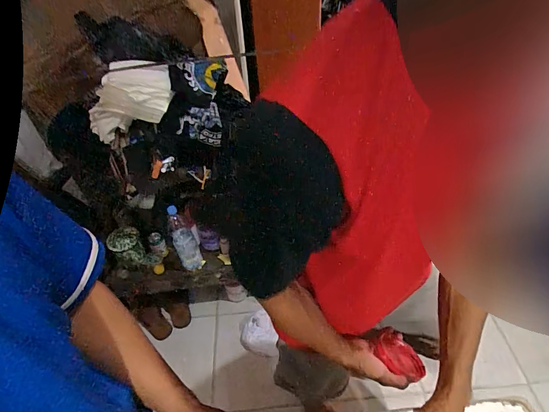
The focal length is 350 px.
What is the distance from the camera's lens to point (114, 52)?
1.237 m

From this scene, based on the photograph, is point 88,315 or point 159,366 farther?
point 159,366

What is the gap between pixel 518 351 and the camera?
1.413 metres

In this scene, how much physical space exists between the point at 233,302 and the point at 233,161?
2.365ft

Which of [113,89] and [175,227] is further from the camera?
[175,227]

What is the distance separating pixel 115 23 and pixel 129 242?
2.645 feet

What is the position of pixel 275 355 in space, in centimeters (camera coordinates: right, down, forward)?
(0.2, 60.6, 141.5)

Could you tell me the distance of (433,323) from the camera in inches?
32.18

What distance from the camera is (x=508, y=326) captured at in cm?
142.6

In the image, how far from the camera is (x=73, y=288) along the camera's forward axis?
41.2 centimetres

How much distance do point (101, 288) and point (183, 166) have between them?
2.802 ft

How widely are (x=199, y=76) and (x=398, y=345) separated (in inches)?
39.71

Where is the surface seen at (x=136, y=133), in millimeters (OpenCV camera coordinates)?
(-458, -240, 1157)

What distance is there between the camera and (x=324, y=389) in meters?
0.857

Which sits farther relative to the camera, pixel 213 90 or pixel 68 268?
pixel 213 90

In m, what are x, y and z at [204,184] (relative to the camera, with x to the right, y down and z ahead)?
(-0.256, -0.080, 1.276)

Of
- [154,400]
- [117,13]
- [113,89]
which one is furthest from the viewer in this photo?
[117,13]

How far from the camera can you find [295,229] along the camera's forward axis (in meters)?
1.408

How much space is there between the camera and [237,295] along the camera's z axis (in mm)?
1586

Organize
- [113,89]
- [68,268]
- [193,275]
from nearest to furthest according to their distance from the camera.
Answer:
[68,268]
[113,89]
[193,275]

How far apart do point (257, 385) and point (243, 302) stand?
35.7 cm

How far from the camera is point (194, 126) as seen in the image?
1182 mm

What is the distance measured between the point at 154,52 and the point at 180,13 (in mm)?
159
